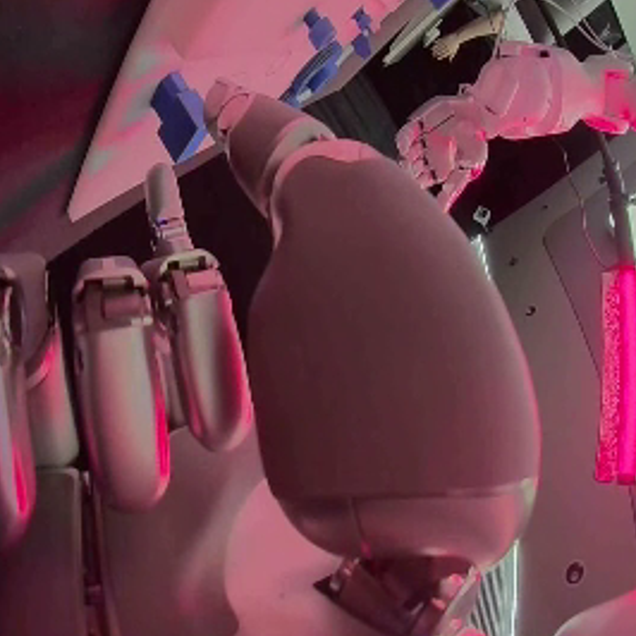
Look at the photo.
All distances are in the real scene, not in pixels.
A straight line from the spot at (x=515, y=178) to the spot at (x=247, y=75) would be 397.0 cm long.
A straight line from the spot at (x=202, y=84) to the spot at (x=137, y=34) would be 6.9 cm long.
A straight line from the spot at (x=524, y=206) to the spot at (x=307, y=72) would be 394.3 cm long.
